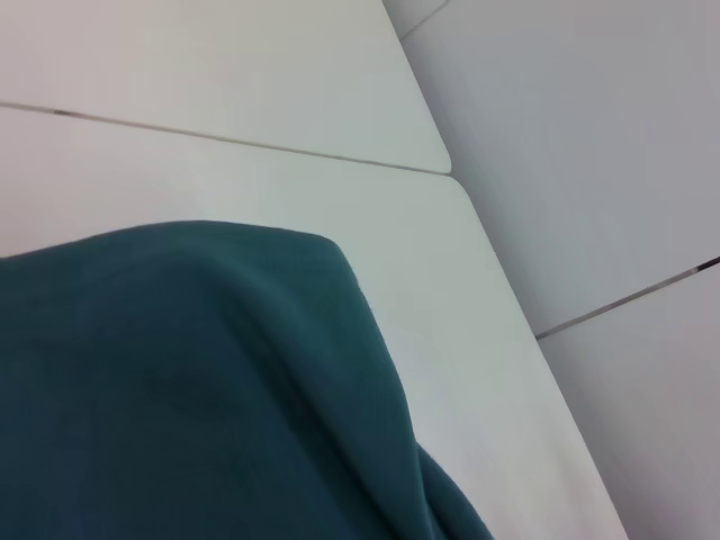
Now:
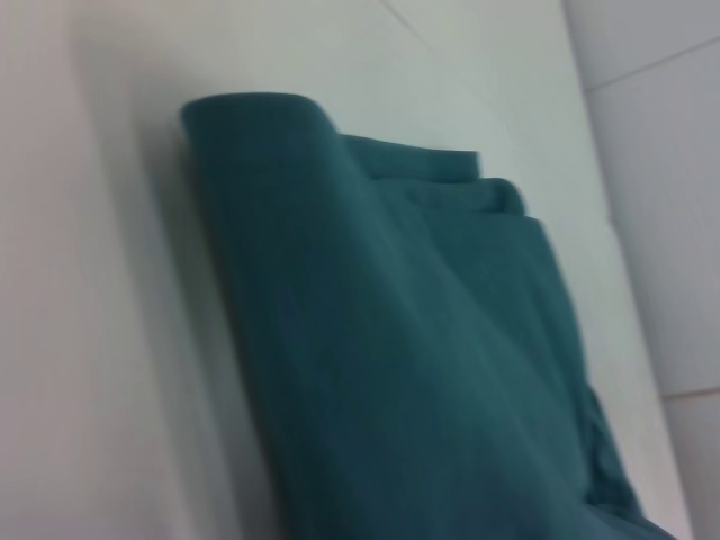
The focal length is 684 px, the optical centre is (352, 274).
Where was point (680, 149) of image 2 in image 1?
[501, 76]
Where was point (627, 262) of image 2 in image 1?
[481, 207]
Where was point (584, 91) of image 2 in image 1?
[398, 36]
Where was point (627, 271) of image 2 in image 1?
[483, 216]
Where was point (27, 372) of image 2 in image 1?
out of view
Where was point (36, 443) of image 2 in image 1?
out of view
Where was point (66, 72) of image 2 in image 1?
out of view
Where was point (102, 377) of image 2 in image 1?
out of view
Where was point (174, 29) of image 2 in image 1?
out of view
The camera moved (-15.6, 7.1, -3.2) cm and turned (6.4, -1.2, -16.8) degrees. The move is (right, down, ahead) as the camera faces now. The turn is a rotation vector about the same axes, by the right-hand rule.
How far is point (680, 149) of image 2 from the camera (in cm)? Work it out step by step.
In image 1: (501, 76)
Lens distortion: small
With the camera's turn undone = (501, 76) rotated by (-6.4, 1.2, 16.8) degrees = (552, 207)
Disparity in x = 552 − 680 = -128 px
Pixels from centre = 552 − 352 = 200 px
Depth = (focal length × move right − pixels from centre × move ahead) / disparity = (684 × (-15.6) − 200 × (-3.2)) / (-128) = (-10670.4 − (-640)) / (-128) = -10030.4 / (-128) = 78.4 cm
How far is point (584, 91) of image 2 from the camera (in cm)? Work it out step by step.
In image 1: (398, 36)
Lens distortion: small
With the camera's turn undone = (398, 36) rotated by (-6.4, 1.2, 16.8) degrees = (465, 142)
Disparity in x = 465 − 584 = -119 px
Pixels from centre = 465 − 352 = 113 px
Depth = (focal length × move right − pixels from centre × move ahead) / disparity = (684 × (-15.6) − 113 × (-3.2)) / (-119) = (-10670.4 − (-361.6)) / (-119) = -10308.8 / (-119) = 86.6 cm
